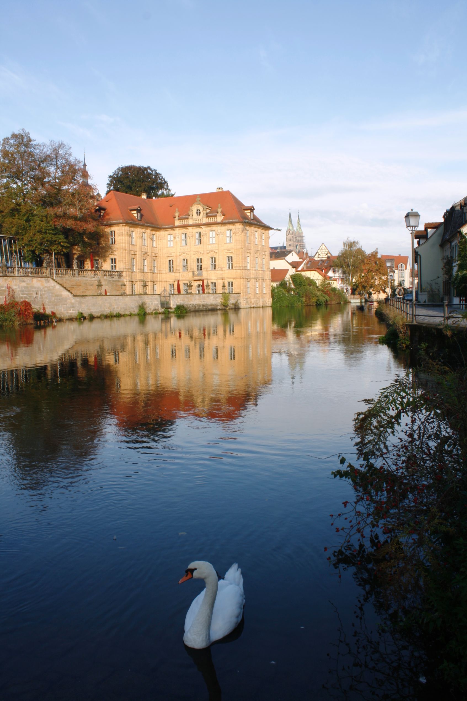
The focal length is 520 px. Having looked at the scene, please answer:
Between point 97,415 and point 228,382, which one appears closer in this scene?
point 97,415

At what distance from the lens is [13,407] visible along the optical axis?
432 inches

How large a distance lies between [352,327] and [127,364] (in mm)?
19580

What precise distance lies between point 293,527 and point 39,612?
8.26 ft

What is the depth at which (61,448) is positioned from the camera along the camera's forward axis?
8164 millimetres

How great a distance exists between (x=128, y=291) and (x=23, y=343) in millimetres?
39336

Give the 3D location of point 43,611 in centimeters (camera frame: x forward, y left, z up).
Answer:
(420, 155, -213)

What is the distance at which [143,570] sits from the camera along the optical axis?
4688 millimetres

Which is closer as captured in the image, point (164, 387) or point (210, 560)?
point (210, 560)

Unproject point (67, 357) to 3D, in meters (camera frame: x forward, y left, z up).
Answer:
(18.52, 5.97, -0.25)

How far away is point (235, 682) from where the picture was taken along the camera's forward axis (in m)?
3.48

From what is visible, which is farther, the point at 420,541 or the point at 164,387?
the point at 164,387

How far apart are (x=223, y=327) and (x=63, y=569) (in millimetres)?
28153

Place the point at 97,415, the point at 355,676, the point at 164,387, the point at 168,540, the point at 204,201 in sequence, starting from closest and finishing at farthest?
1. the point at 355,676
2. the point at 168,540
3. the point at 97,415
4. the point at 164,387
5. the point at 204,201

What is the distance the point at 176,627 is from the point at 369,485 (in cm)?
227

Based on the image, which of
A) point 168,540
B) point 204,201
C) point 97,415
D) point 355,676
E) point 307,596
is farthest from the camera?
point 204,201

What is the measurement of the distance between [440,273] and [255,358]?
3078 cm

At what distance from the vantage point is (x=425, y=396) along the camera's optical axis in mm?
4434

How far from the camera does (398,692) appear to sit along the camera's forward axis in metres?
3.31

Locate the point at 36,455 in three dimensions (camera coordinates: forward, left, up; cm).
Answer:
(784, 299, -160)

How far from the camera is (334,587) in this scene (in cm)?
440

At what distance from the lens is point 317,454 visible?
759 cm

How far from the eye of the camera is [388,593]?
3.89 meters
